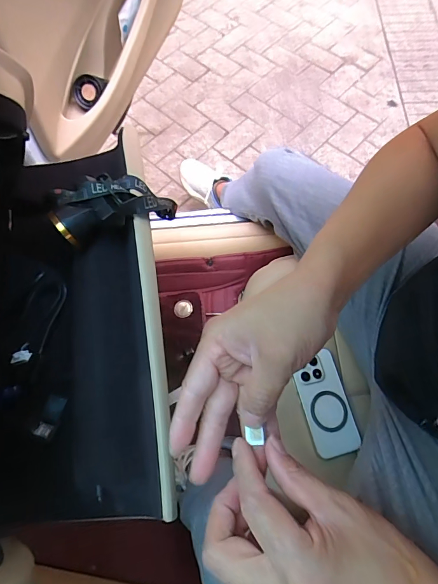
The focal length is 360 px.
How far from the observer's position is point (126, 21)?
0.802m

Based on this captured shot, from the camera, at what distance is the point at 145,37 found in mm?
868

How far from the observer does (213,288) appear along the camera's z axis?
2.716 ft

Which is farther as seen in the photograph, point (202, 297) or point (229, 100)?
point (229, 100)

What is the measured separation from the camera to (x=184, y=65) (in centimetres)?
166.4

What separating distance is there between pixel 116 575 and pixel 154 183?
3.823 feet

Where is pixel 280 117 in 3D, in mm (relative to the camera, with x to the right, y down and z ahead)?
(254, -719, 1492)

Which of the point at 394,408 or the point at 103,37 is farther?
the point at 103,37

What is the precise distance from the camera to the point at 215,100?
153.9 centimetres

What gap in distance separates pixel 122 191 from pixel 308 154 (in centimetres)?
118.6

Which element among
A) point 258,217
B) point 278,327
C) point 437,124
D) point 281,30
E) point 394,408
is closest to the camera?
point 278,327

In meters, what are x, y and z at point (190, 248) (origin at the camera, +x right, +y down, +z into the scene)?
(-0.063, -0.095, 0.797)

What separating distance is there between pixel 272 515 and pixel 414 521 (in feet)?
0.631

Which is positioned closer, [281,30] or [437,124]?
[437,124]

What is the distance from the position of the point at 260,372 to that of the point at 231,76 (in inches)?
66.85

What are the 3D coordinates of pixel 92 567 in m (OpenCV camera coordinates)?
(-0.171, 0.373, 0.489)

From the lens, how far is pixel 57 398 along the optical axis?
39.9cm

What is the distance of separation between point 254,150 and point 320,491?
1360 mm

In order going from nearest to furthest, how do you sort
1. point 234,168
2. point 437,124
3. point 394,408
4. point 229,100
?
point 437,124 → point 394,408 → point 234,168 → point 229,100

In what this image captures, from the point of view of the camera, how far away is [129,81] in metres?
0.821

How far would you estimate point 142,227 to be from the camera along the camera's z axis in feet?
1.383

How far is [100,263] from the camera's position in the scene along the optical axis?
41.1cm

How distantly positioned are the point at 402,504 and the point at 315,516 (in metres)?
0.171
